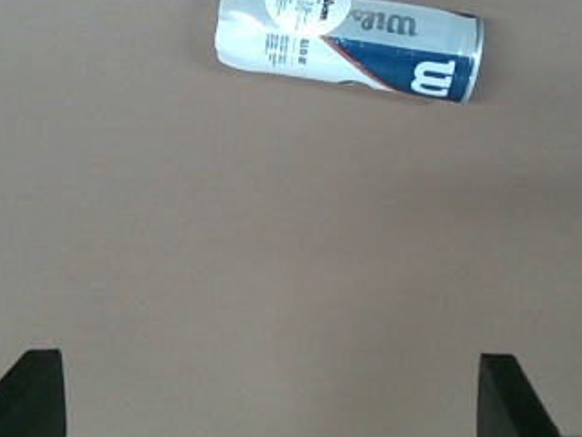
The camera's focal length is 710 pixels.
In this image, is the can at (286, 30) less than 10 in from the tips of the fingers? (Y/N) N
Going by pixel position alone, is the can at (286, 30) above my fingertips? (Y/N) Y
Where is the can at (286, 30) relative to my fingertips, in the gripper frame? left 0.5 in, up 4.1 in and forward 15.8 in
